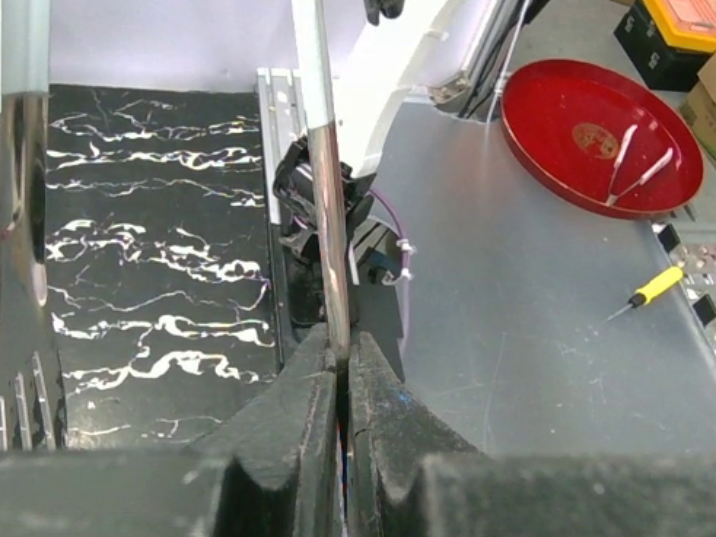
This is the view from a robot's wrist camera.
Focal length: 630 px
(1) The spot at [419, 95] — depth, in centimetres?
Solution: 87.4
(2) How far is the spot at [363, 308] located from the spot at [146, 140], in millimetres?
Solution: 323
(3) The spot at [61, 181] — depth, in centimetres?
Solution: 67.0
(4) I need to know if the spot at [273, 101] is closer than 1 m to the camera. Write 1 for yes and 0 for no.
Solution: 1
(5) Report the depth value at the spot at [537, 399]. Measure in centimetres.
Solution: 64.4
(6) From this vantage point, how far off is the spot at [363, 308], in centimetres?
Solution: 66.0
